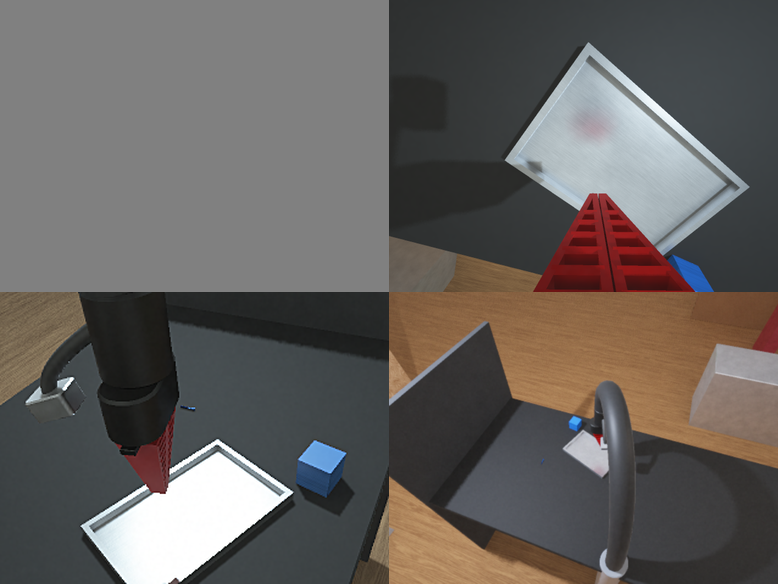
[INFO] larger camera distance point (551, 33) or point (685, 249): Point (685, 249).
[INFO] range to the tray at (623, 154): 19.2 cm.
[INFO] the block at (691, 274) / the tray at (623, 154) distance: 17.3 cm.
